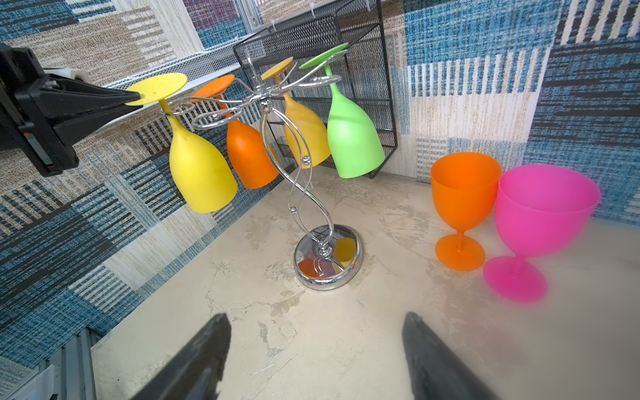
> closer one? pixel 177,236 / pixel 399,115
Pixel 399,115
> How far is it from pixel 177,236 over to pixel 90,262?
About 0.181 m
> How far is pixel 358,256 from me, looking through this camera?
About 0.458 m
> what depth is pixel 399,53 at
About 0.474 m
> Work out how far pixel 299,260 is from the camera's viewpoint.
About 0.484 m
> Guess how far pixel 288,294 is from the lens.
About 0.454 m
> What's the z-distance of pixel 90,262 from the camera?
About 0.522 m
